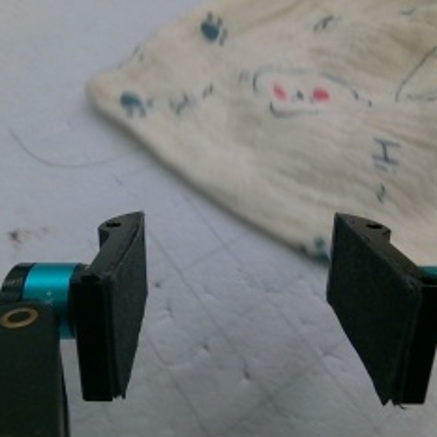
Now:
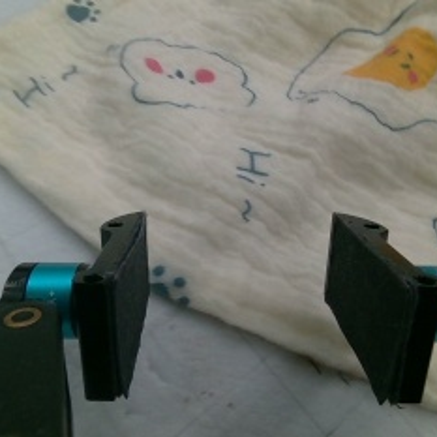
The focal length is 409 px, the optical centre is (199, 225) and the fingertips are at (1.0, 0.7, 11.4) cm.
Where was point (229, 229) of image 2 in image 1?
[369, 209]
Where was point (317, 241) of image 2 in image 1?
[436, 218]
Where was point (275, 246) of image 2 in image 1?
[405, 222]
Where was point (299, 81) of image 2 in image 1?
[403, 91]
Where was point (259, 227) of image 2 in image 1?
[392, 207]
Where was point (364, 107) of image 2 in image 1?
out of view
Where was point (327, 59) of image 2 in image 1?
[425, 70]
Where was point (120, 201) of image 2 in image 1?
[277, 190]
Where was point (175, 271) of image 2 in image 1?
[330, 239]
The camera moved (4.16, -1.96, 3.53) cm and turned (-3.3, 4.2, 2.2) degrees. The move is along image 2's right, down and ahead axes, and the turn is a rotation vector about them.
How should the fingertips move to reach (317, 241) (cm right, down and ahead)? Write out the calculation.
In image 1: (436, 218)
Lens distortion: small
Corrected for the turn = (436, 218) rotated by (3.3, -4.2, -2.2) degrees = (397, 187)
Disparity in x = 397 - 317 = 80 px
Pixels from centre = 397 - 199 = 198 px
Depth = (focal length * move right - pixels from centre * move ahead) / disparity = (409 * 4.16 - 198 * 3.53) / 80 = (1701.44 - 698.94) / 80 = 1002.5 / 80 = 12.5 cm
Right of the camera = (x - centre x) * depth / focal length = (317 - 199) * 12.5 / 409 = 3.6 cm
Down from the camera = (y - centre y) * depth / focal length = (241 - 225) * 12.5 / 409 = 0.5 cm
Offset = (right, down, depth) - fingertips = (3.6, 0.5, 12.5) - (1.0, 0.7, 11.4) = (2.6, -0.2, 1.1) cm
Would closing now pinch that exact spot? maybe
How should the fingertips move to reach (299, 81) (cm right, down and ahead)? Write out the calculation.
In image 1: (403, 91)
Lens distortion: small
Corrected for the turn = (403, 91) rotated by (3.3, -4.2, -2.2) degrees = (365, 62)
Disparity in x = 365 - 299 = 66 px
Pixels from centre = 365 - 199 = 166 px
Depth = (focal length * move right - pixels from centre * move ahead) / disparity = (409 * 4.16 - 166 * 3.53) / 66 = (1701.44 - 585.98) / 66 = 1115.46 / 66 = 16.9 cm
Right of the camera = (x - centre x) * depth / focal length = (299 - 199) * 16.9 / 409 = 4.1 cm
Down from the camera = (y - centre y) * depth / focal length = (81 - 225) * 16.9 / 409 = -6.0 cm
Offset = (right, down, depth) - fingertips = (4.1, -6.0, 16.9) - (1.0, 0.7, 11.4) = (3.1, -6.7, 5.5) cm
Would closing now pinch that exact spot? no
